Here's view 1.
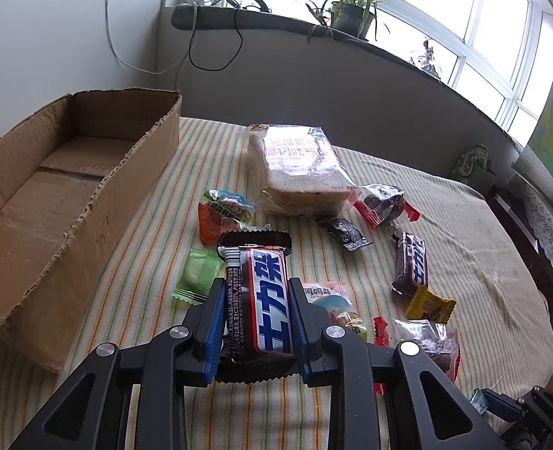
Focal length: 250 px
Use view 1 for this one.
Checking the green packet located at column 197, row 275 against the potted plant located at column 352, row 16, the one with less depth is the green packet.
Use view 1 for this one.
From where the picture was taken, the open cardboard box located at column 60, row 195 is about 160 millimetres away.
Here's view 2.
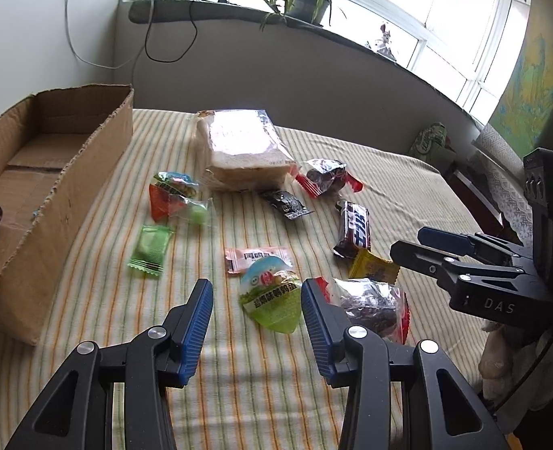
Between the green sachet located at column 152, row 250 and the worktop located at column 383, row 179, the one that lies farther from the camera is the worktop.
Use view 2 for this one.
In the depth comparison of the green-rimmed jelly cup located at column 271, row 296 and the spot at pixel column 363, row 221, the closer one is the green-rimmed jelly cup located at column 271, row 296.
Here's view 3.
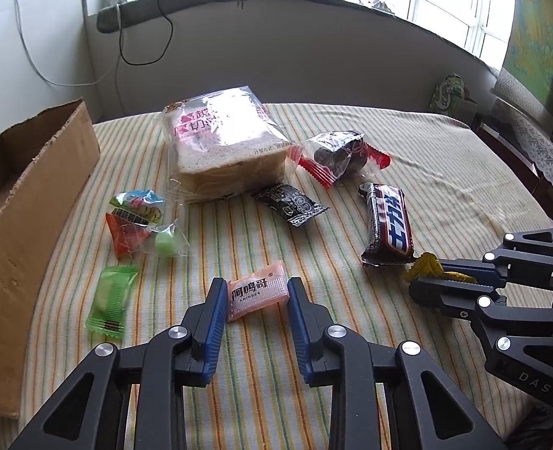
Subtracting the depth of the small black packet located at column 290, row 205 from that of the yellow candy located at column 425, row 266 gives -41 millimetres.
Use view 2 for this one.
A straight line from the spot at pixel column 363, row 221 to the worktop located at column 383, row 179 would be 165 millimetres long.
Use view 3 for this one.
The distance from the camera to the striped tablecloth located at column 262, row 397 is 93 millimetres.
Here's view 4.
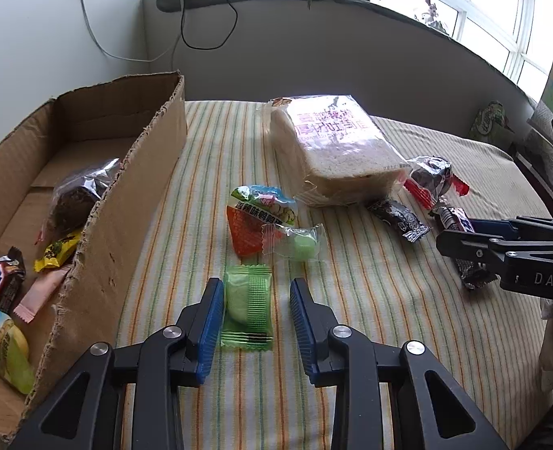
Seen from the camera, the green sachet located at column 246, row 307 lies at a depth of 116 millimetres.
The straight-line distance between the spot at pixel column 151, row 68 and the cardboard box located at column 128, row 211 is 637 millimetres.
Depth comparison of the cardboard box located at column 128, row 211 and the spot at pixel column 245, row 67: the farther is the spot at pixel column 245, row 67.
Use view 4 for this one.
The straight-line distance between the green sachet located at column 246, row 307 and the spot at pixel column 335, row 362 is 57 millimetres.
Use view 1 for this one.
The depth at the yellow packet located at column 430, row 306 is 161 millimetres.
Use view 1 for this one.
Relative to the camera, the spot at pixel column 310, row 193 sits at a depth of 202 millimetres.
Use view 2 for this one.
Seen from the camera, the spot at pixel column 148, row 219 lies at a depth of 181 millimetres.
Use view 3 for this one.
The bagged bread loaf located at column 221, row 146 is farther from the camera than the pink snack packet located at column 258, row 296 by 45 millimetres.
